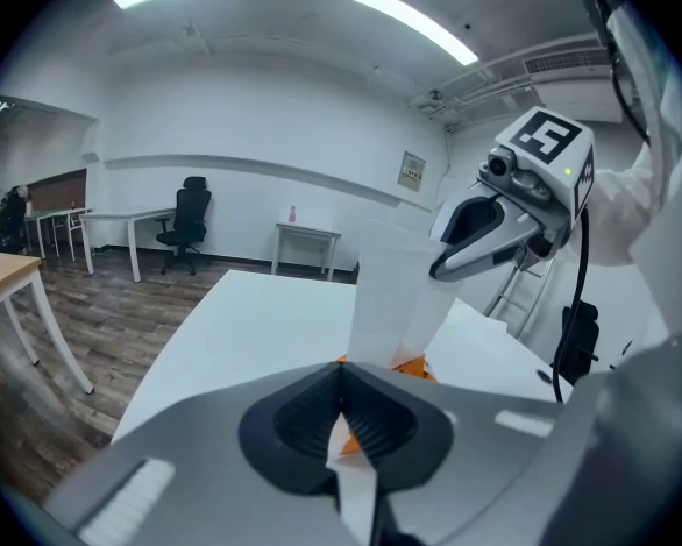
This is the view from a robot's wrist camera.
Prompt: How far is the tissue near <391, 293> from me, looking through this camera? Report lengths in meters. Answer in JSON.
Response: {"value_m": 0.139}

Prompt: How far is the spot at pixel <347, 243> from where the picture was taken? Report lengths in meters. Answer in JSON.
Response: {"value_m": 2.539}

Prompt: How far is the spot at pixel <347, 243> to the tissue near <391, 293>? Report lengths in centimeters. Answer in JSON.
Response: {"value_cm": 244.1}

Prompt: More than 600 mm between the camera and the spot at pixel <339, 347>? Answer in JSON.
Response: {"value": false}

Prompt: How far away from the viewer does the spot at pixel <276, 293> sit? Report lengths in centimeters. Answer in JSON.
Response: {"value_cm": 41.7}

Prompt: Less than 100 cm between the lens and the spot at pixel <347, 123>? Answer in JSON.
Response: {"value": false}

